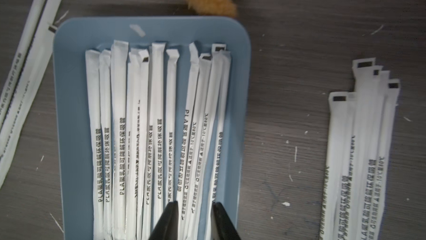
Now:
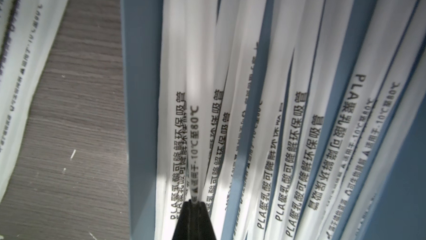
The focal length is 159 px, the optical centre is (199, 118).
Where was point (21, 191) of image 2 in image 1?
[12, 183]
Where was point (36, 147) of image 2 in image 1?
[22, 154]
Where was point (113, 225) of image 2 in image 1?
hidden
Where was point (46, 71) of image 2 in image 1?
[30, 111]
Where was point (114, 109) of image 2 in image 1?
hidden
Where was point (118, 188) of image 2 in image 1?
hidden
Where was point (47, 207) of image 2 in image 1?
[25, 194]
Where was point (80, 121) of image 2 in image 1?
[47, 138]
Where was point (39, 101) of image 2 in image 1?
[26, 127]
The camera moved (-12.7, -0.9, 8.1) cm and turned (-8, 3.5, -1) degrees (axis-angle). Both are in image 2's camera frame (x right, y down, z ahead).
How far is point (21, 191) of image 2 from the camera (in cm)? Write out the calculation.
Same point in image 1: (12, 183)
Lens distortion: small
Corrected for the turn = (12, 183) rotated by (8, -3.5, 1) degrees = (-4, 159)
Parallax in y = 159 − 191 = -32 px
Pixels from centre = 159 − 118 = 41 px
Depth = (focal length × move down − pixels from centre × move ahead) / parallax = (159 × (-0.9) − 41 × 8.1) / (-32) = (-143.1 − 332.1) / (-32) = -475.2 / (-32) = 14.8 cm
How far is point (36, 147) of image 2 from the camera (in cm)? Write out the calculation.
Same point in image 1: (22, 154)
Lens distortion: small
Corrected for the turn = (22, 154) rotated by (8, -3.5, 1) degrees = (2, 130)
Parallax in x = 2 − 36 = -34 px
Pixels from centre = 2 − 199 = -197 px
Depth = (focal length × move right − pixels from centre × move ahead) / parallax = (159 × (-12.7) − (-197) × 8.1) / (-34) = (-2019.3 − (-1595.7)) / (-34) = -423.6 / (-34) = 12.5 cm
